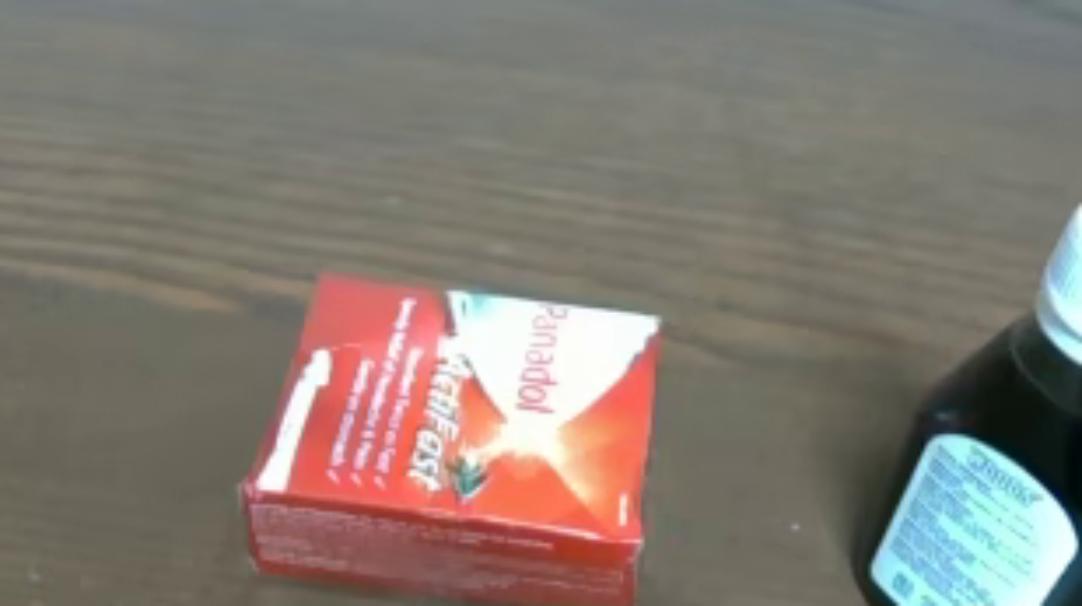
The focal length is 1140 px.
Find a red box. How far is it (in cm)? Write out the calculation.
Location: (449, 481)
Endpoints: (279, 422), (647, 468)
Size in pixels = sqrt((647 - 279)^2 + (468 - 422)^2) = 371 px
Physical size ≈ 8.1 cm
Distance = focal length * physical size / size in pixels = 1140 * 8.1 / 371 = 24.9 cm
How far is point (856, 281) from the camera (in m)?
0.346
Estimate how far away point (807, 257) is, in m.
0.352
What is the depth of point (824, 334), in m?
0.329
